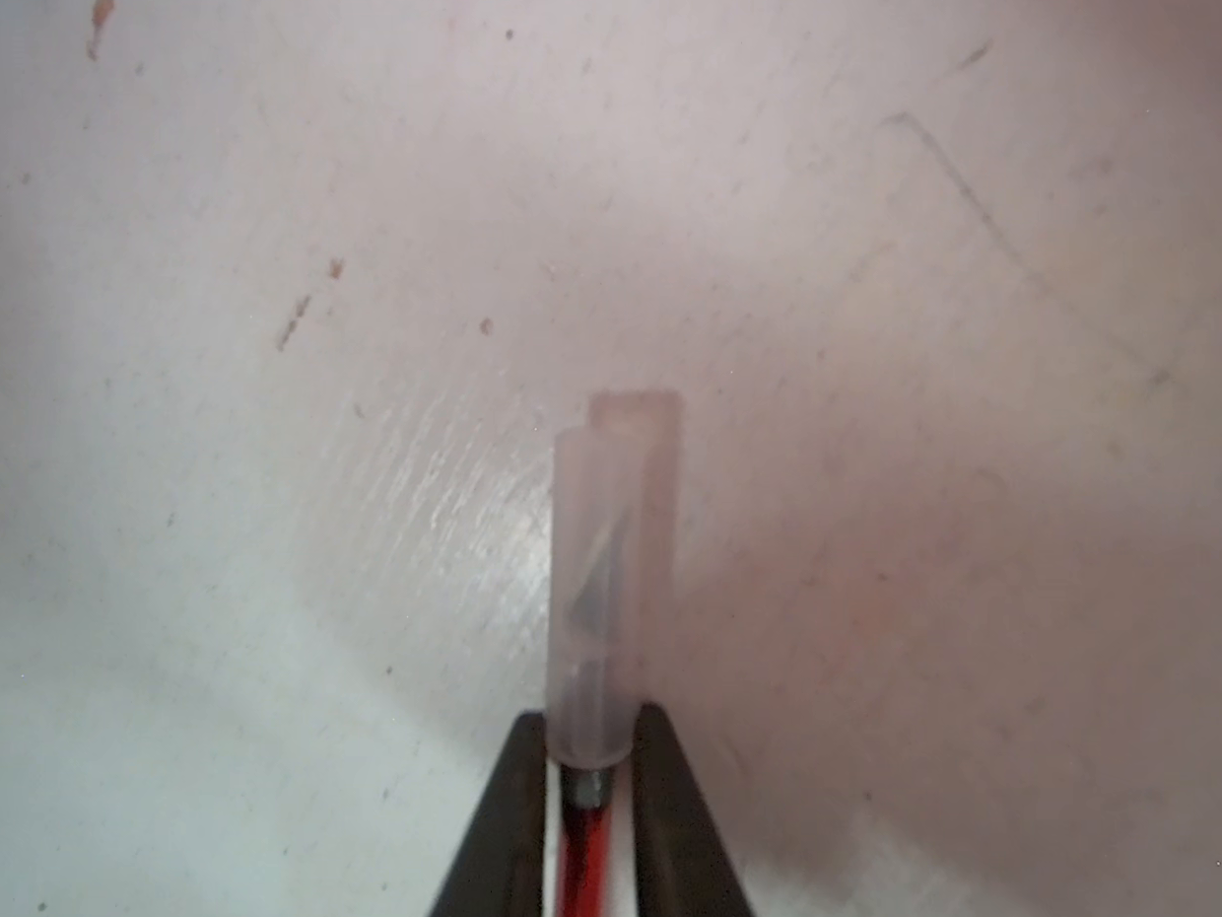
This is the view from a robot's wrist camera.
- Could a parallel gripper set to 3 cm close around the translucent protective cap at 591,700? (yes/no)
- yes
